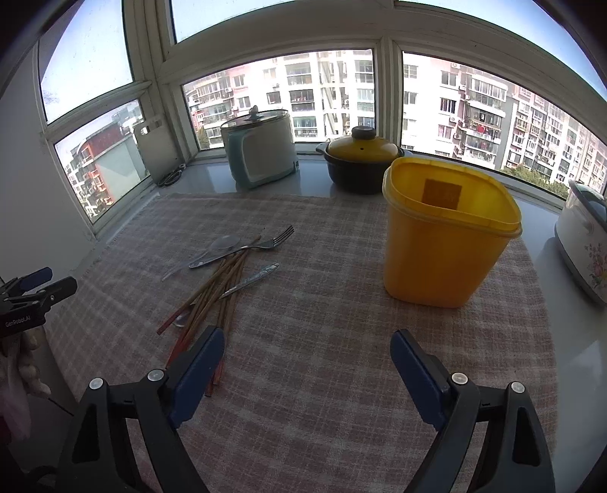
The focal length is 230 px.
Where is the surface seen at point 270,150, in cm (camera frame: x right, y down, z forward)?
(-7.7, -24.4, 45.8)

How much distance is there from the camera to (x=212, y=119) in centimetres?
64.0

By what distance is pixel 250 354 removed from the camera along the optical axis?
0.24 meters

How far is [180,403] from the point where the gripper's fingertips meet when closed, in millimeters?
82

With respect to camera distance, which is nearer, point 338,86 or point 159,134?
point 338,86

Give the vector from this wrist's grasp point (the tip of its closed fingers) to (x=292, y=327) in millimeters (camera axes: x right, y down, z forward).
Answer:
(-16, 37, 133)

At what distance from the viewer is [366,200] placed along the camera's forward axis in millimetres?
424

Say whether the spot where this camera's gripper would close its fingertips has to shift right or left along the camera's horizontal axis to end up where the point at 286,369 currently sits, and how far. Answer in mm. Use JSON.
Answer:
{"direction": "left", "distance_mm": 21}

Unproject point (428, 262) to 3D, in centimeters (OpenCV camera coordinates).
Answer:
(11.7, -0.1, 20.1)

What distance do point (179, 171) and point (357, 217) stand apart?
2.091ft

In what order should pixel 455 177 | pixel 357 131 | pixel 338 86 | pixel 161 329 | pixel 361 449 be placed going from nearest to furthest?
pixel 361 449 < pixel 455 177 < pixel 161 329 < pixel 357 131 < pixel 338 86

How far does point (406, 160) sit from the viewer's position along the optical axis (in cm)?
22.9

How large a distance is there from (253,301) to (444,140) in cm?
60.3

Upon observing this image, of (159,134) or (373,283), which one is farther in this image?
(159,134)

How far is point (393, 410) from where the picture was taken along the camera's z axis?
7.21 inches

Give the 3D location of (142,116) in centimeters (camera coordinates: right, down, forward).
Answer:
(-57.2, -51.4, 54.2)

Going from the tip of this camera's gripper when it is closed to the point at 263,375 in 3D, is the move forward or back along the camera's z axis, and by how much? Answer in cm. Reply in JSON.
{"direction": "forward", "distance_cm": 9.6}

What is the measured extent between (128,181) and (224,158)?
1.165 feet

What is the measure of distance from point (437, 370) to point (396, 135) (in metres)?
0.59

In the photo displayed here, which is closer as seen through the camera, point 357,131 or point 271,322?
point 271,322

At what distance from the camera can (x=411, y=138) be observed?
1.678ft

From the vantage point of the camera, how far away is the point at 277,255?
346 mm

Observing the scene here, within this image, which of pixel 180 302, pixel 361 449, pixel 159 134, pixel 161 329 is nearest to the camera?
pixel 361 449

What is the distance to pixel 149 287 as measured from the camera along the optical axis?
12.97 inches

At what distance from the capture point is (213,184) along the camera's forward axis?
1.837 ft

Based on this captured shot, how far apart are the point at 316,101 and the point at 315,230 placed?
0.41m

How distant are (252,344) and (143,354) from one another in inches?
6.45
